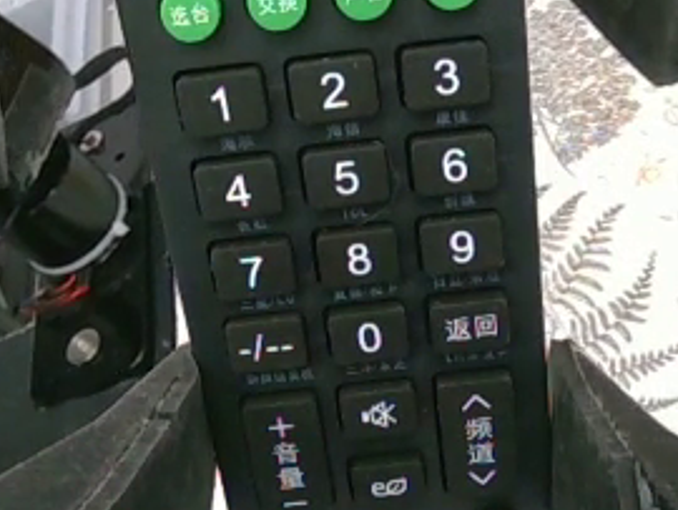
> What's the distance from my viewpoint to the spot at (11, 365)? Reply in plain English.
540mm.
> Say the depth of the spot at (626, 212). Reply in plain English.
It's roughly 422mm from the lens.
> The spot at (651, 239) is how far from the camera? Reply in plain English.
It's 409mm away.
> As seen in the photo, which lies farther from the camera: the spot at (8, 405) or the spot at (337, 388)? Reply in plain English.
The spot at (8, 405) is the farther one.
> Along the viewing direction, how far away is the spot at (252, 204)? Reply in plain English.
That's 116mm.
